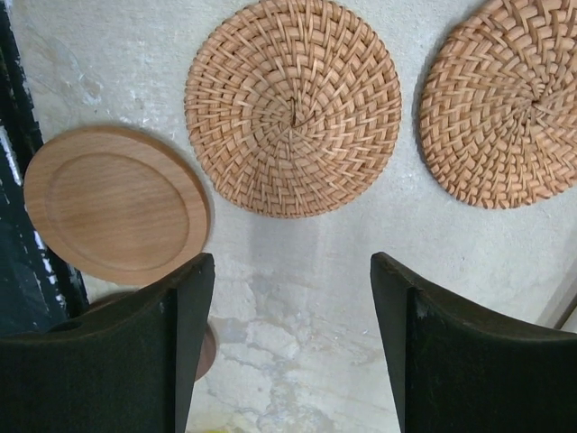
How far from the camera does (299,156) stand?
172 millimetres

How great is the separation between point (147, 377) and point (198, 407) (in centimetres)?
22.6

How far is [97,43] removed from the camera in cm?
14.4

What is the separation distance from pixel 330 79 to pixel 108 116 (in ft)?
0.33

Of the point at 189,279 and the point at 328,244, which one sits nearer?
the point at 189,279

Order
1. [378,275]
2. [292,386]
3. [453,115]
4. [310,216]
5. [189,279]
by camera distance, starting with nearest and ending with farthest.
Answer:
[189,279]
[378,275]
[453,115]
[310,216]
[292,386]

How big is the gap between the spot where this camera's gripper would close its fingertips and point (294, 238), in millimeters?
49

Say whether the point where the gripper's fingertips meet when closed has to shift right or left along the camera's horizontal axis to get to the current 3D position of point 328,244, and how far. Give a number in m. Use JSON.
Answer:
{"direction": "right", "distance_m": 0.020}

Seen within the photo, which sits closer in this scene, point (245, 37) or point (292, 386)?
point (245, 37)

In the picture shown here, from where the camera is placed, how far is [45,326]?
21.7 centimetres

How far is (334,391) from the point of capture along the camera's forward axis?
0.28m

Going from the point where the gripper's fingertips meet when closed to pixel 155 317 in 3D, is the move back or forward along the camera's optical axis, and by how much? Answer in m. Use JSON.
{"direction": "back", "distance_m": 0.062}

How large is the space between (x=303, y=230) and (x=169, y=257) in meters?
0.07

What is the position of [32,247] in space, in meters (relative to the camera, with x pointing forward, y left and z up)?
(0.189, 0.142, -0.014)

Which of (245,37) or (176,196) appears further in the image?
(176,196)

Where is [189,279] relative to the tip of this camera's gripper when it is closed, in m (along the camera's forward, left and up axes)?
(-0.033, 0.033, -0.003)

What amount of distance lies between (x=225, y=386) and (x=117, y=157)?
0.612ft

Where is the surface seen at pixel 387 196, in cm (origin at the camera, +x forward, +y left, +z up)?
(18.7, -4.9, 1.3)

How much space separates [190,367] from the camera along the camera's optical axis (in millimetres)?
116

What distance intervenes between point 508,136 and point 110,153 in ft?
0.62

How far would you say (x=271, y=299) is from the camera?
221 mm

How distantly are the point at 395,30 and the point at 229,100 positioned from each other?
76 mm

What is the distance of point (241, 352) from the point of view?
245 millimetres

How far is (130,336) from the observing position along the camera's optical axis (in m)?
0.07

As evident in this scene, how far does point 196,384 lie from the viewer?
0.26 meters

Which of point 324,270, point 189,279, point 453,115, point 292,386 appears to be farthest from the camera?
point 292,386

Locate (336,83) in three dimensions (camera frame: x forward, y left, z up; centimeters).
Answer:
(15.5, -1.9, 6.1)
